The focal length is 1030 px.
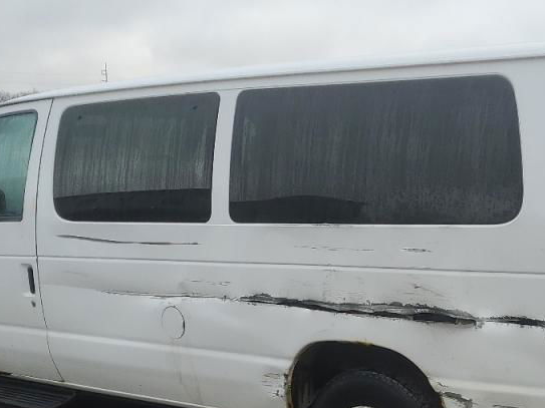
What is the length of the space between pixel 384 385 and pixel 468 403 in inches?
16.2

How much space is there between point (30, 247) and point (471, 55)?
3.01 meters

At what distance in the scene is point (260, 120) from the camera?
200 inches

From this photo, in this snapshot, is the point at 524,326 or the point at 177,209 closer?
the point at 524,326

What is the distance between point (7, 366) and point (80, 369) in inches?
31.1

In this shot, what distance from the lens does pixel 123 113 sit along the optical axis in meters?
5.77

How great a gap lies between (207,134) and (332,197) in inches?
34.2

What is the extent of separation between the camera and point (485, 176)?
424 centimetres

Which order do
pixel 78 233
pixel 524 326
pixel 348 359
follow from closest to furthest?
pixel 524 326 < pixel 348 359 < pixel 78 233

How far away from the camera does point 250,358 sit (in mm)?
5087

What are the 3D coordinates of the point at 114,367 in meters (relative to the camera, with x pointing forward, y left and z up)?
(5.76, 0.87, -0.91)

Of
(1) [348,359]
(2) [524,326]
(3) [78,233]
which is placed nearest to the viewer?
(2) [524,326]

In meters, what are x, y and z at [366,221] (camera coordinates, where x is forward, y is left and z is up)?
(4.60, -0.42, -0.08)

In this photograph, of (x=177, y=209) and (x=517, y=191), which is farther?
(x=177, y=209)

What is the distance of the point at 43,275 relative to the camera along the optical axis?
240 inches

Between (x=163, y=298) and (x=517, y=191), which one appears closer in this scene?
(x=517, y=191)

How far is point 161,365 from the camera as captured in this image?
5.50 meters

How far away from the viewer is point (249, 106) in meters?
5.15

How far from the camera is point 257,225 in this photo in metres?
5.02

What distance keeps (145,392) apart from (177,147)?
4.47 feet

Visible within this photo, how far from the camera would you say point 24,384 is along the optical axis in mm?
6602

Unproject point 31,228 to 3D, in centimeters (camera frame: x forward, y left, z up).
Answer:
(616, 139, -15)

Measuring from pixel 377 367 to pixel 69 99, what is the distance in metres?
2.56
